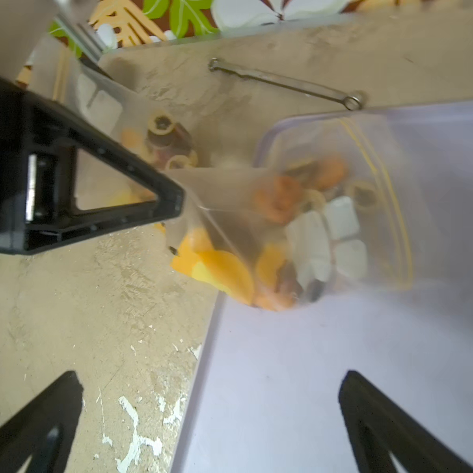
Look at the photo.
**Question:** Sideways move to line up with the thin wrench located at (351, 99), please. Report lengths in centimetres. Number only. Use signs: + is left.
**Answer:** -14.0

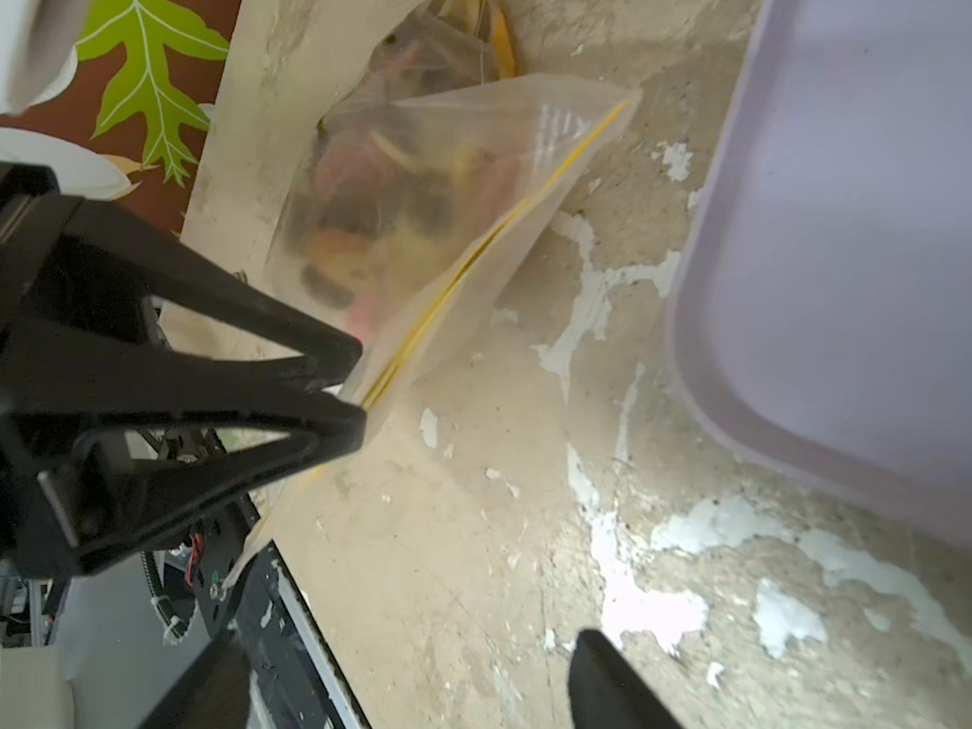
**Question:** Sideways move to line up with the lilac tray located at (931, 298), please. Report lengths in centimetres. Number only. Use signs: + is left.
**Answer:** -11.7

